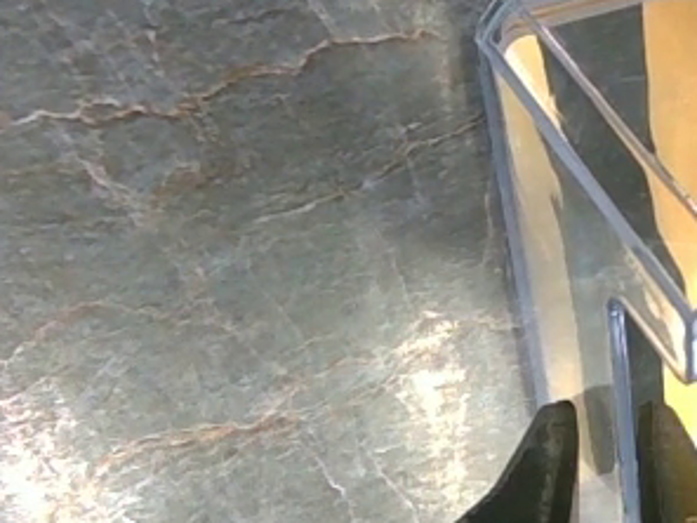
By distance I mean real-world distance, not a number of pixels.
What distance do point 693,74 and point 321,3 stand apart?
0.175ft

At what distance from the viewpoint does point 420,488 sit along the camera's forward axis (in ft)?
0.597

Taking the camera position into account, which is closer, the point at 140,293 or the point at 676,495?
the point at 676,495

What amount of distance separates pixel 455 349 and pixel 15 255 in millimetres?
64

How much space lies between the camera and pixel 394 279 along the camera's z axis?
0.504 feet

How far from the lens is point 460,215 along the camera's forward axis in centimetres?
15.0

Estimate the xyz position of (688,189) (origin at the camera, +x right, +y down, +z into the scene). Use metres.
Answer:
(0.052, -0.011, 0.151)

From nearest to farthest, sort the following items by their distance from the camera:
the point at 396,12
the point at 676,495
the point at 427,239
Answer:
the point at 676,495 → the point at 396,12 → the point at 427,239

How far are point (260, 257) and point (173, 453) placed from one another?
0.119 feet

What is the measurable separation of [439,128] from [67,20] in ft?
0.150

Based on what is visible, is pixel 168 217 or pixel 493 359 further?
pixel 493 359

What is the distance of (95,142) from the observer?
0.433 ft

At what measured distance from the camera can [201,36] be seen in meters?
0.127

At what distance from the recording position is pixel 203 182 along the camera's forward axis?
0.138 meters

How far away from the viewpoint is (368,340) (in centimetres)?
15.9

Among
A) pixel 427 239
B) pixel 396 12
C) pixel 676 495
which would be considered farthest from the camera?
pixel 427 239

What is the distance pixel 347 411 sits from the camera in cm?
16.7

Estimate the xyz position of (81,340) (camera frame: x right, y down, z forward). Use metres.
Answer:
(-0.034, 0.011, 0.148)

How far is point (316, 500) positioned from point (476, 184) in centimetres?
6.4

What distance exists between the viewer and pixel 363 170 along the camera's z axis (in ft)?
0.465

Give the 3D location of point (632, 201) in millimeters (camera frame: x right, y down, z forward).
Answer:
(42, -9, 150)

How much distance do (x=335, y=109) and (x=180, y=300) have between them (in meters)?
0.034
